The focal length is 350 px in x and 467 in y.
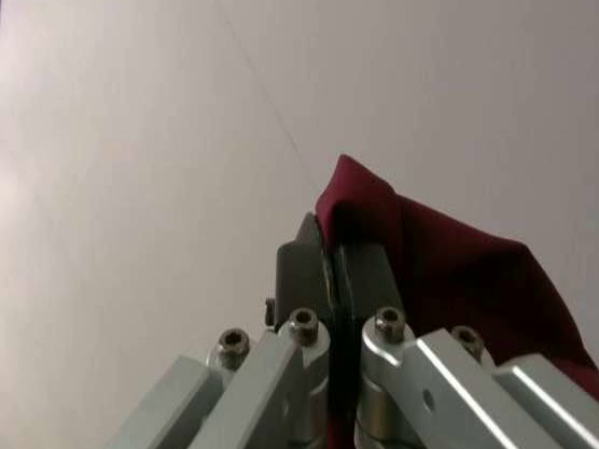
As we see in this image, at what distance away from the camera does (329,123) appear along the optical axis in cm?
68.9

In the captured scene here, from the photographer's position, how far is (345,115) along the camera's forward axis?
0.667m

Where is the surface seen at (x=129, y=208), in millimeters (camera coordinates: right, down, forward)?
(-563, -40, 1142)

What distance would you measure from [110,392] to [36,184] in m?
0.831

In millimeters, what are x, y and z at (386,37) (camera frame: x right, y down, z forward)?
(144, -233, 590)

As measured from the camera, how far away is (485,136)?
55.7cm

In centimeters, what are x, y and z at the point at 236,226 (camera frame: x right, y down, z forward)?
(-16.4, 0.4, 90.6)

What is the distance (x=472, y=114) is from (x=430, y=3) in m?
0.144

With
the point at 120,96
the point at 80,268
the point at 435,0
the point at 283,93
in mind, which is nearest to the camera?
the point at 435,0

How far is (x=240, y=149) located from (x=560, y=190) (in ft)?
2.009

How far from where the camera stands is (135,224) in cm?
115.2

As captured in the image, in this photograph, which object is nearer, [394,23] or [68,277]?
[394,23]

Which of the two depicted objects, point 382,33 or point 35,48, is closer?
point 382,33

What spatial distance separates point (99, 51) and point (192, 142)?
37.6 cm

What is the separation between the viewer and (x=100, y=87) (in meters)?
1.039

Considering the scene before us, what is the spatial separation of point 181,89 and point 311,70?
1.216ft

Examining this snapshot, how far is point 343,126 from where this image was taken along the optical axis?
0.675 meters

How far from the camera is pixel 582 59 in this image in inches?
18.62

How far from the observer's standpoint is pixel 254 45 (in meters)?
0.726

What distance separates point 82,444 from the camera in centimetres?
220.0

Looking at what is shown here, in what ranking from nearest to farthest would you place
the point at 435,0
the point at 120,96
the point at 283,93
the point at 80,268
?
the point at 435,0 < the point at 283,93 < the point at 120,96 < the point at 80,268

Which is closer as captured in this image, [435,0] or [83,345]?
[435,0]

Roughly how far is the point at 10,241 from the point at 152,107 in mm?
1486
